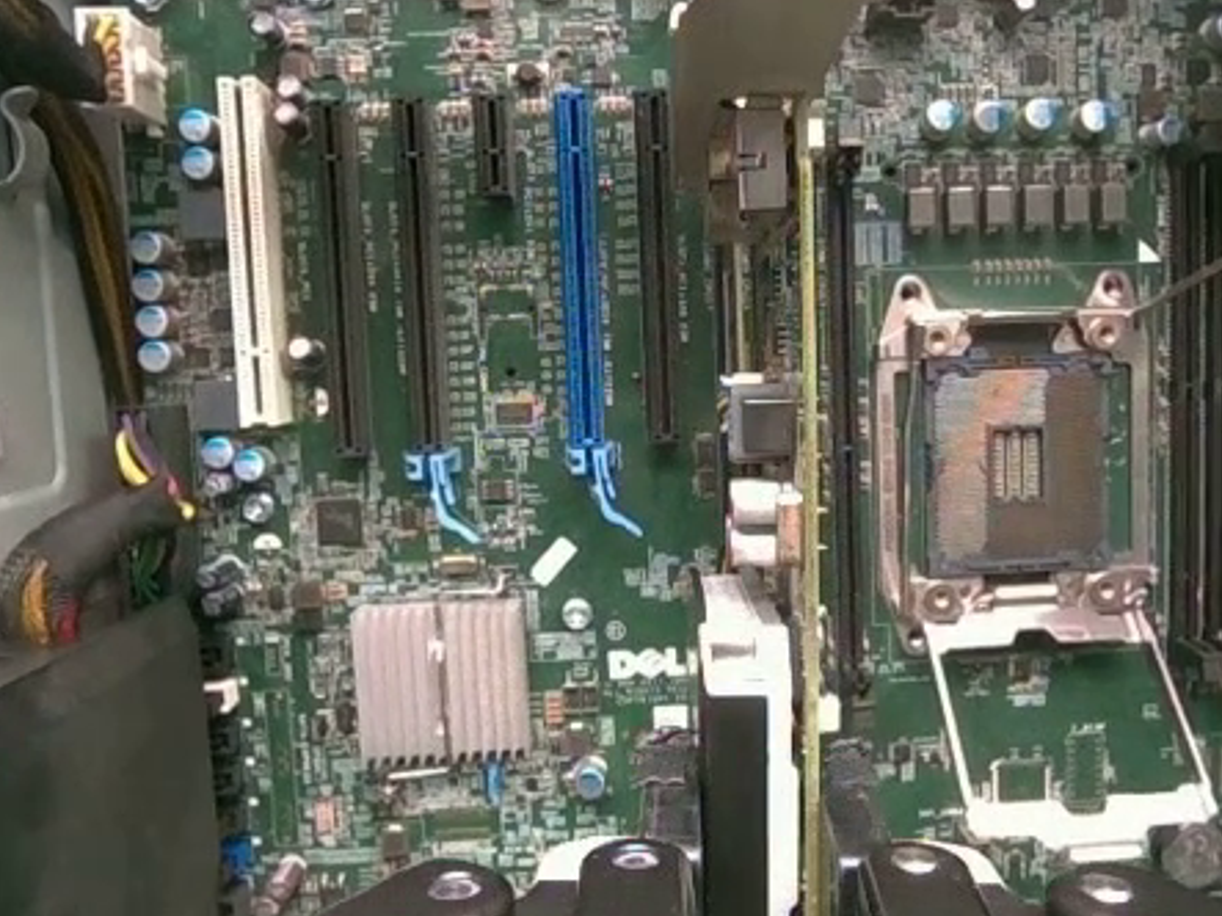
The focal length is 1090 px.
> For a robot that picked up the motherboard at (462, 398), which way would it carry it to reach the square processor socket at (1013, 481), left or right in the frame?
right
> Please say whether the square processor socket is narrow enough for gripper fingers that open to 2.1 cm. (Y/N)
N
